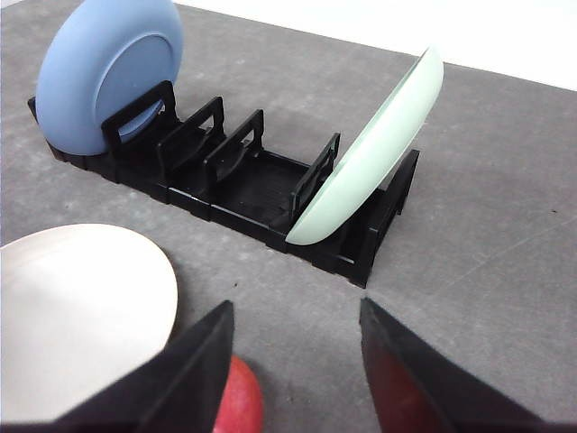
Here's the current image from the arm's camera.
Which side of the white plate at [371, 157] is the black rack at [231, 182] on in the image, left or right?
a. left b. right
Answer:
a
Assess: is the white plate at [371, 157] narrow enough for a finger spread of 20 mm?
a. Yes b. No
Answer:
b
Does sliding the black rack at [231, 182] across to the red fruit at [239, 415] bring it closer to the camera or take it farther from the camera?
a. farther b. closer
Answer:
b
